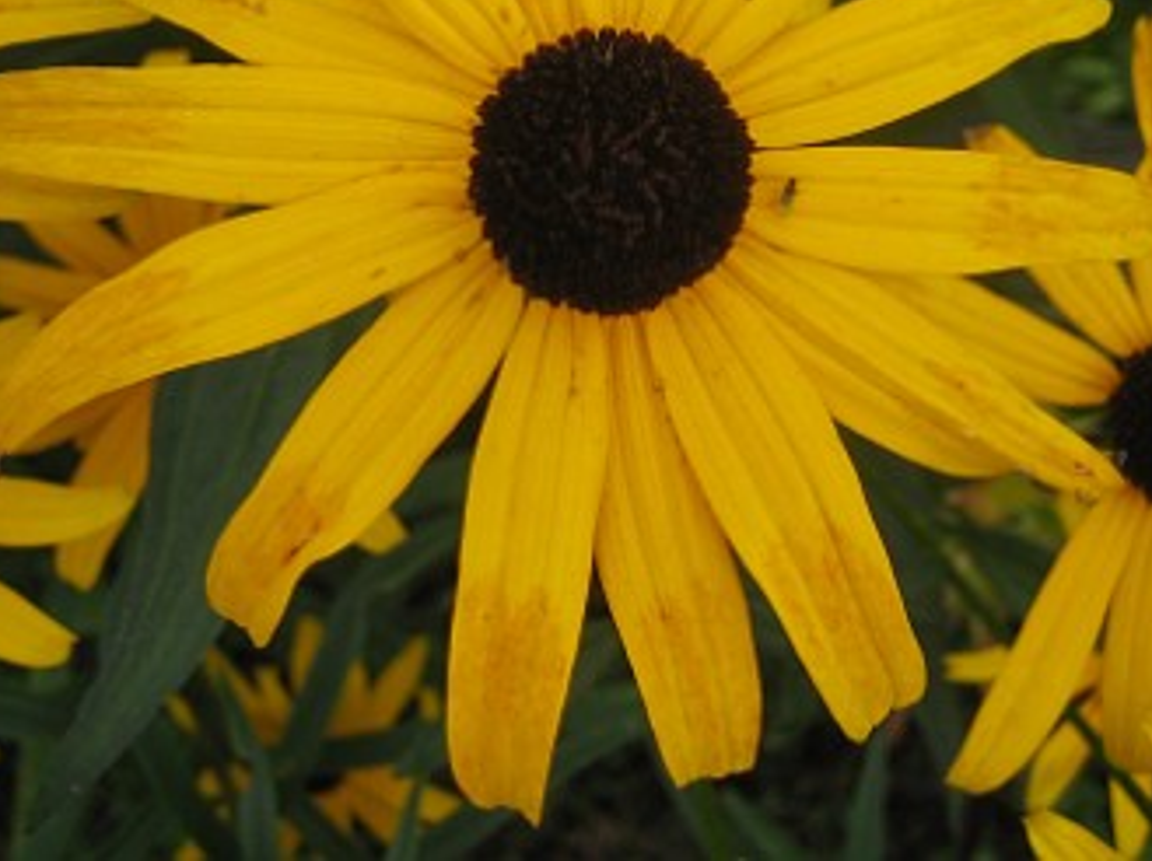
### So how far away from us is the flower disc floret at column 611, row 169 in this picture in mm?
182 mm.

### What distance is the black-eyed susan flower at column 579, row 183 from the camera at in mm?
182 mm.

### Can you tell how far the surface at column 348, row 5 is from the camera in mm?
190 mm.

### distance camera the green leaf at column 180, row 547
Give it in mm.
201 mm.

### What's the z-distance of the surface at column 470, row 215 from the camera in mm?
189 mm.

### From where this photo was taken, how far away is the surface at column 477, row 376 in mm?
189 mm.

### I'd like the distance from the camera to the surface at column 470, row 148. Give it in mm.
189 mm.

